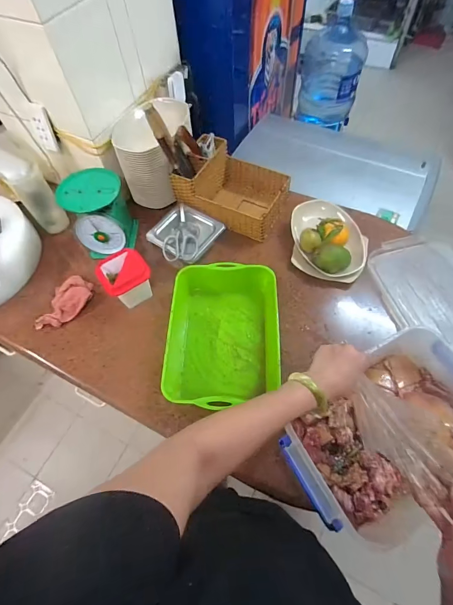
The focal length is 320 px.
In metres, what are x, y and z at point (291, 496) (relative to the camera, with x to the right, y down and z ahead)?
(0.128, 0.386, 0.640)

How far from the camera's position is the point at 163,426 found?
27.87 inches

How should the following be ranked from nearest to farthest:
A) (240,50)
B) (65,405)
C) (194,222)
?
(194,222) → (240,50) → (65,405)

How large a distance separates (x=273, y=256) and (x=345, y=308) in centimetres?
23.9

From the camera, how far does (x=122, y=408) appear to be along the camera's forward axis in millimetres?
743

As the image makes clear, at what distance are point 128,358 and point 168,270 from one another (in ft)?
0.999

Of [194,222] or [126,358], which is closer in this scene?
[126,358]

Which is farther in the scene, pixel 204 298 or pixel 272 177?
pixel 272 177

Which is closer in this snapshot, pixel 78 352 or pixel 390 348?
pixel 390 348

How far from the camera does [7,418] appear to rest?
152.5 cm

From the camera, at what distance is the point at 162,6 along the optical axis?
89.5 centimetres

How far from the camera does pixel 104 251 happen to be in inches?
36.23

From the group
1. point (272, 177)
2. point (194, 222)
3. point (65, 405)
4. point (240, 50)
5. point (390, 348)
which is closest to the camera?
point (390, 348)

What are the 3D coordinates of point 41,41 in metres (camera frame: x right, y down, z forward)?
(-0.385, -0.543, 0.670)

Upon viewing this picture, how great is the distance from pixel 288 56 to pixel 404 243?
1.136 metres

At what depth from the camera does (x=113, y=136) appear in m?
0.863

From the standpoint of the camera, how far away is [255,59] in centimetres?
119.9

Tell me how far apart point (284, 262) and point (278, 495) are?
560mm

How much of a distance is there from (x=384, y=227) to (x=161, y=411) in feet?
2.626

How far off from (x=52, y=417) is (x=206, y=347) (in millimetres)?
1179

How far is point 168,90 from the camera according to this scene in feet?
3.195

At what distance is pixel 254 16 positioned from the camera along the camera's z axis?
1097 millimetres

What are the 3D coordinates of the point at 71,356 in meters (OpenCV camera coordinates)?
(-0.388, 0.135, 0.804)
